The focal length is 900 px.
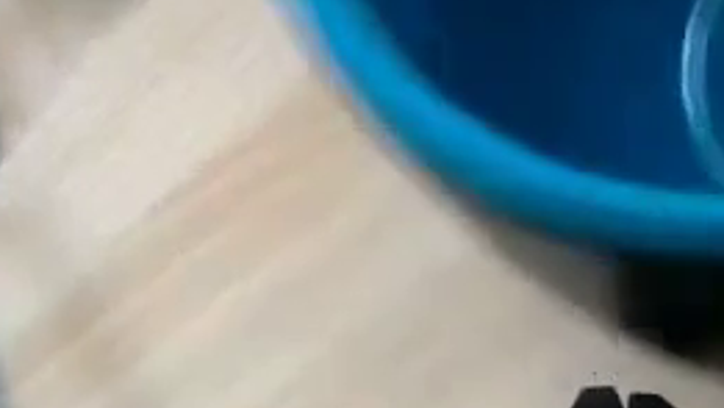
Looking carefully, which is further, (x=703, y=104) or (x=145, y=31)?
(x=145, y=31)

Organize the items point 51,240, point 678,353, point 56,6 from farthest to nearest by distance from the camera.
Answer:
point 56,6
point 51,240
point 678,353

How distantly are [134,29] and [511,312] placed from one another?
0.128 m

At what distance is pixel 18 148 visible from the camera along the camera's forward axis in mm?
263

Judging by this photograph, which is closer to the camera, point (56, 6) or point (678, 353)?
point (678, 353)

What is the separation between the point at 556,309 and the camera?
0.561ft

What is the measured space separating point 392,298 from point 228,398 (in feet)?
0.156

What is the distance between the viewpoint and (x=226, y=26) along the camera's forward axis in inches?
9.03

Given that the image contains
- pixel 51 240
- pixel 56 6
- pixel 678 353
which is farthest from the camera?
pixel 56 6

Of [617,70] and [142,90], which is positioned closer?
[617,70]

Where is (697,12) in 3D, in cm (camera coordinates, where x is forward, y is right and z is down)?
(17.1, 6.5, -3.8)

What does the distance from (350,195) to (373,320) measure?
0.091ft

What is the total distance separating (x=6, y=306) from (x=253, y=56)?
0.317 ft

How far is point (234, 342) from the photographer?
0.697ft

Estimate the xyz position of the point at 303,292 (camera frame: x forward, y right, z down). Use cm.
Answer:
(20.4, -1.2, 2.0)

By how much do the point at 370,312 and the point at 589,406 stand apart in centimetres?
10.1

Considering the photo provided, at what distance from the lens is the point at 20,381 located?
0.817 ft

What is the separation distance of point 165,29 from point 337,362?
0.321 ft

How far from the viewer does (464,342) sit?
18.0cm

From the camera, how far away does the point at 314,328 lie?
20.1cm

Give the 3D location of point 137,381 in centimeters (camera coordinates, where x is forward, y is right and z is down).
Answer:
(22.7, -5.2, 4.3)

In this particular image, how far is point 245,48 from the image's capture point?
0.738ft

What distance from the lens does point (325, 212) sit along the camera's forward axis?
20.4 centimetres
